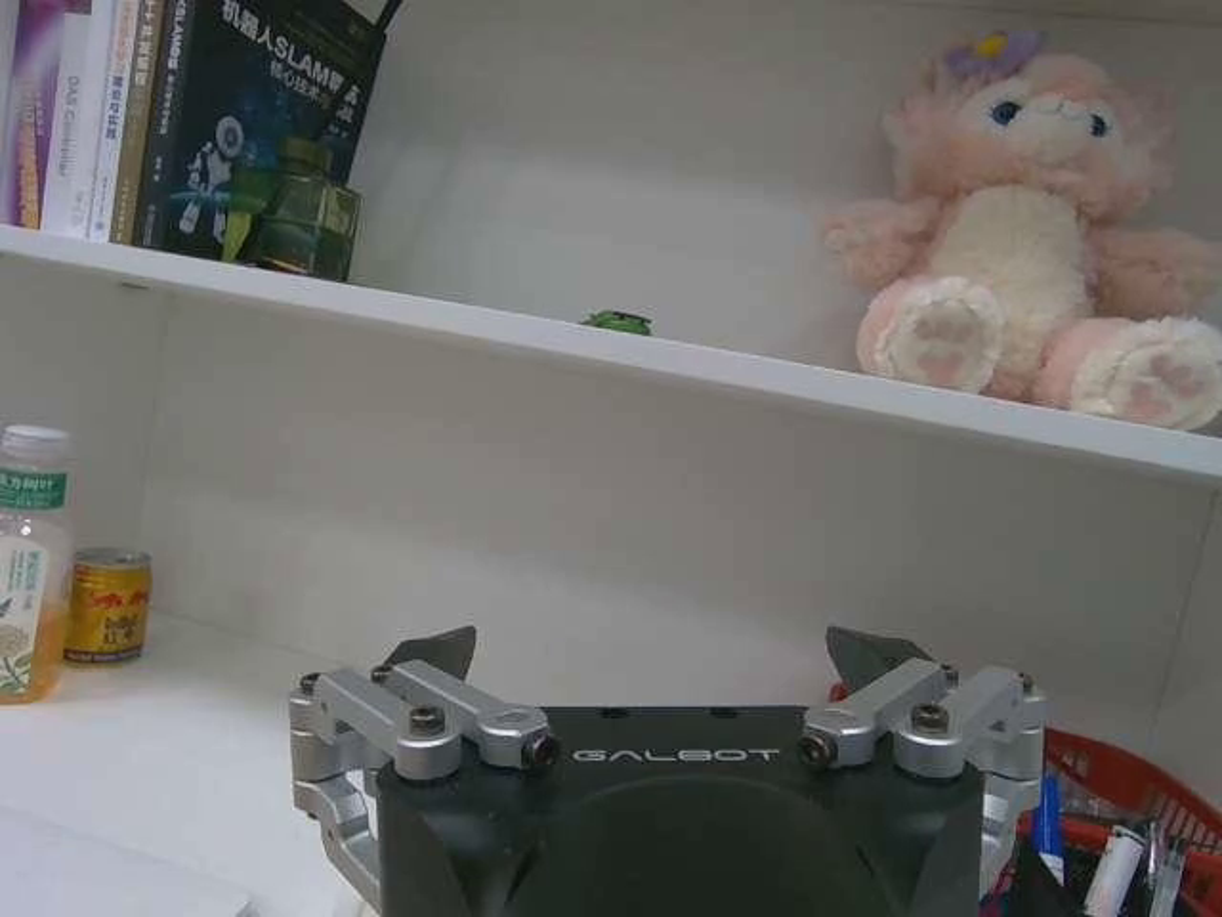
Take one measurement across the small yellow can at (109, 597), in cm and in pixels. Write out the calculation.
Actual size ≈ 9.5 cm
Edges: (103, 661), (115, 549)
Size in pixels = √((115 - 103)² + (661 - 549)²) = 113 px
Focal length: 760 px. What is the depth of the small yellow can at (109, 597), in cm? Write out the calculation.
Depth = focal length · actual size / size in pixels = 760 · 9.5 / 113 = 63.9 cm
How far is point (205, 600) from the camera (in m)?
0.77
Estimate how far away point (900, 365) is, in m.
0.42
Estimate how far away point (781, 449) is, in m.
0.65
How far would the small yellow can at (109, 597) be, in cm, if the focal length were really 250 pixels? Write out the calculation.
Depth = focal length · actual size / size in pixels = 250 · 9.5 / 113 = 21.0 cm
